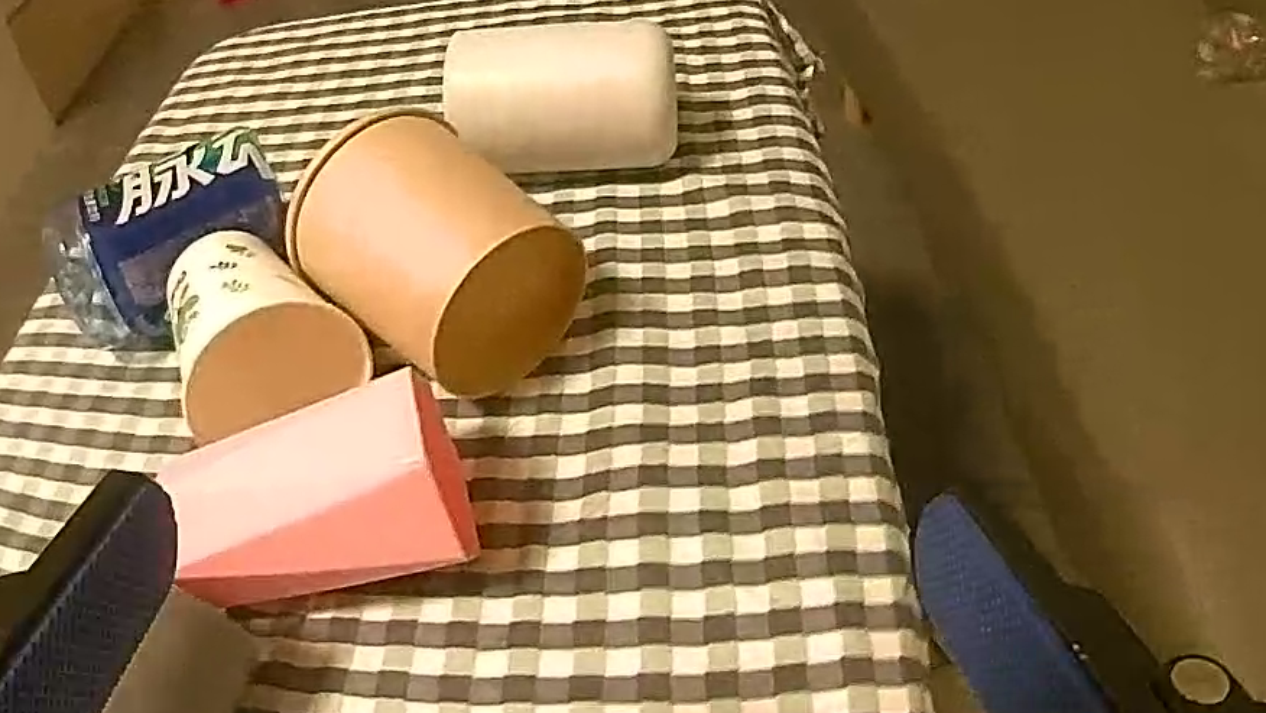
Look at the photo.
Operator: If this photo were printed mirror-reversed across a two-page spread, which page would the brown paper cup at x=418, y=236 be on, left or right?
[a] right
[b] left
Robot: a
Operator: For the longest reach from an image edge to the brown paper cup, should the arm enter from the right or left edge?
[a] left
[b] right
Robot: b
